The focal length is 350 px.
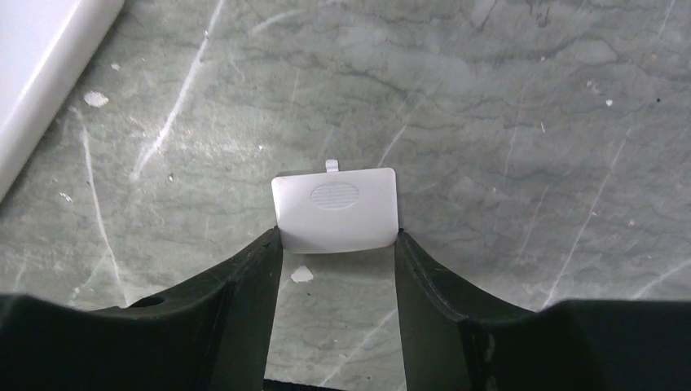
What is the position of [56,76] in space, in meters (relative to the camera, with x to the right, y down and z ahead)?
(-0.101, -0.040, 0.119)

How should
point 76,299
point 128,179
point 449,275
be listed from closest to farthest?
1. point 449,275
2. point 128,179
3. point 76,299

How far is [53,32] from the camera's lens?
0.343ft

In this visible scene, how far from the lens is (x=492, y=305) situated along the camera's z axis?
73 millimetres

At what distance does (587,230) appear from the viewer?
152 millimetres

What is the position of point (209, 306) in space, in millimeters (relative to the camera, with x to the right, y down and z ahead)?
(-29, 23, 71)

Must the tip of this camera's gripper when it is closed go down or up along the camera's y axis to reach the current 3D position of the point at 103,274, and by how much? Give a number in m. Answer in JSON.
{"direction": "down", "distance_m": 0.018}

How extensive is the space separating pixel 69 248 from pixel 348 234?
0.410 ft

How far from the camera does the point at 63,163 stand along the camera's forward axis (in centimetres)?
13.9

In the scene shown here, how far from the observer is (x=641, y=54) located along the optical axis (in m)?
0.123

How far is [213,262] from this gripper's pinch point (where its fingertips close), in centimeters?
5.9

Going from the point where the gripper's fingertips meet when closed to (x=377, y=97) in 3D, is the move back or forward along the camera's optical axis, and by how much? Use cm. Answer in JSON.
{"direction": "back", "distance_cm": 2.0}

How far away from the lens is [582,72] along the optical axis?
12.5cm

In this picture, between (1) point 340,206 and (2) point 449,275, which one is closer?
(2) point 449,275

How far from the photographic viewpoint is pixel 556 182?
0.143 meters

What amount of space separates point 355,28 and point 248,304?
9.4 centimetres

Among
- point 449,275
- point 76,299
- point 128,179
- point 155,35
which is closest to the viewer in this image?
point 449,275

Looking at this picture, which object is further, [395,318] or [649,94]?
[395,318]

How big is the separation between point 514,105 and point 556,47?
2.3 centimetres

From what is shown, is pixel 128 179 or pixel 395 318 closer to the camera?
pixel 128 179

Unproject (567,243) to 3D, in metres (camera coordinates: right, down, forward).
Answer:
(0.095, 0.022, 0.155)

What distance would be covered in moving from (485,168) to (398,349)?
10.3 centimetres

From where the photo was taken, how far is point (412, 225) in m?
0.151

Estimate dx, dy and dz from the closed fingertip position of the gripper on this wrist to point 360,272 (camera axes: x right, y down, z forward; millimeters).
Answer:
(10, 17, 12)

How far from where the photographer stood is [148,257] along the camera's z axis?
0.158 meters

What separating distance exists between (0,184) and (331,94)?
0.444ft

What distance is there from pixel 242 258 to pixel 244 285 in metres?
0.017
